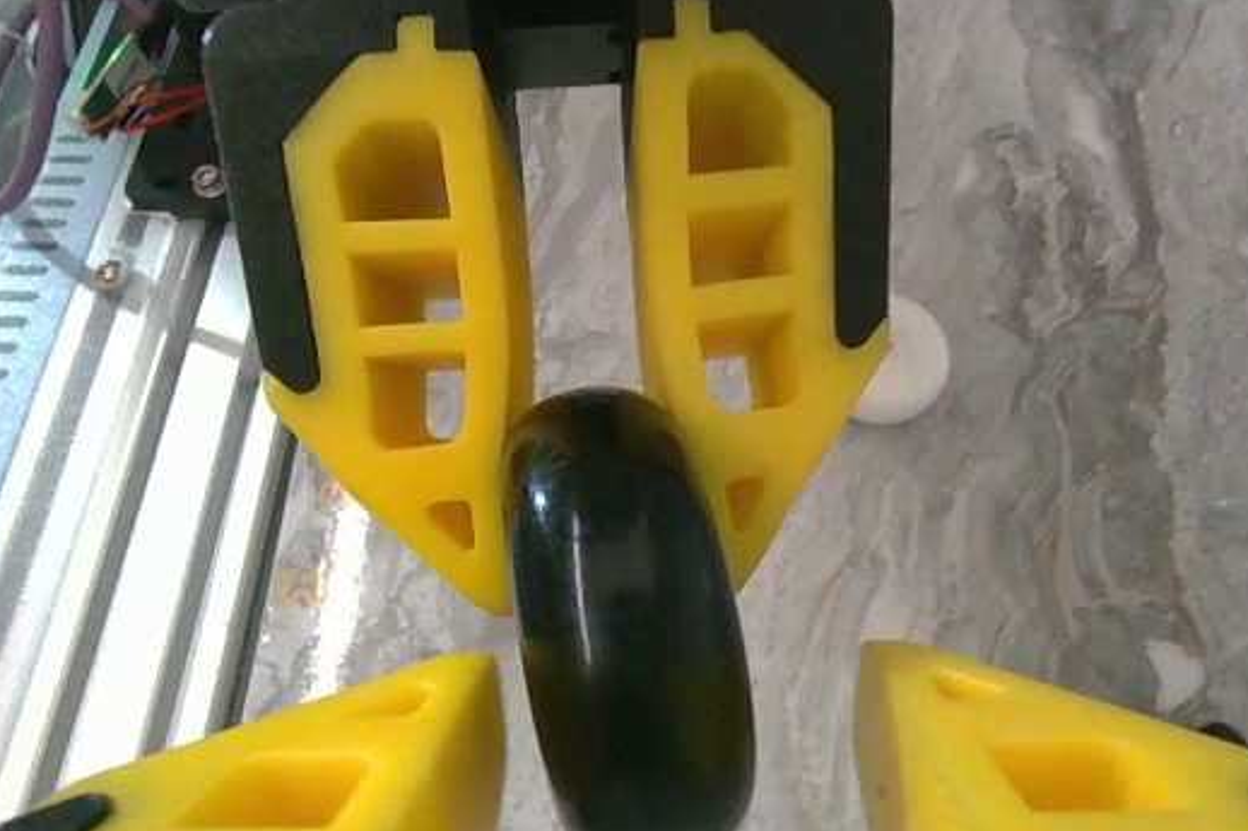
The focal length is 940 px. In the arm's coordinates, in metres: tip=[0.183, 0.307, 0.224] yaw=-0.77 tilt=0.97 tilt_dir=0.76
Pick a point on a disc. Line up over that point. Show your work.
Disc: at (632, 653)
Spot straight below the gripper: (681, 694)
Offset right in the image ≈ -0.006 m
Offset up in the image ≈ 0.002 m
Image right, in the arm's axes = (cos(yaw), sin(yaw)) = (cos(-0.77), sin(-0.77)) = (0.718, -0.696)
Image up, in the arm's axes = (-sin(yaw), cos(yaw)) = (0.696, 0.718)
Move = offset right × image right + offset up × image up = -0.006 × (0.718, -0.696) + 0.002 × (0.696, 0.718) = (-0.003, 0.006) m
Target = tip + move = (0.183, 0.307) + (-0.003, 0.006) = (0.180, 0.313) m
Length of the move = √((-0.003)² + 0.006²) = 0.007 m
Lined up already (within 0.02 m)? 0.007 < 0.02, so yes
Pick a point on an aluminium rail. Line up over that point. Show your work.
Aluminium rail: at (66, 458)
Spot straight below the gripper: (681, 694)
Offset right in the image ≈ -0.201 m
Offset up in the image ≈ 0.113 m
Image right, in the arm's axes = (cos(yaw), sin(yaw)) = (cos(-0.77), sin(-0.77)) = (0.718, -0.696)
Image up, in the arm's axes = (-sin(yaw), cos(yaw)) = (0.696, 0.718)
Move = offset right × image right + offset up × image up = -0.201 × (0.718, -0.696) + 0.113 × (0.696, 0.718) = (-0.066, 0.221) m
Target = tip + move = (0.183, 0.307) + (-0.066, 0.221) = (0.117, 0.528) m
Length of the move = √((-0.066)² + 0.221²) = 0.231 m
Lined up already (within 0.02 m)? 0.231 ≥ 0.02, so no
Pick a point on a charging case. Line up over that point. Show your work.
Charging case: at (909, 364)
Spot straight below the gripper: (681, 694)
Offset right in the image ≈ 0.092 m
Offset up in the image ≈ 0.141 m
Image right, in the arm's axes = (cos(yaw), sin(yaw)) = (cos(-0.77), sin(-0.77)) = (0.718, -0.696)
Image up, in the arm's axes = (-sin(yaw), cos(yaw)) = (0.696, 0.718)
Move = offset right × image right + offset up × image up = 0.092 × (0.718, -0.696) + 0.141 × (0.696, 0.718) = (0.164, 0.037) m
Target = tip + move = (0.183, 0.307) + (0.164, 0.037) = (0.347, 0.344) m
Length of the move = √(0.164² + 0.037²) = 0.168 m
Lined up already (within 0.02 m)? 0.168 ≥ 0.02, so no
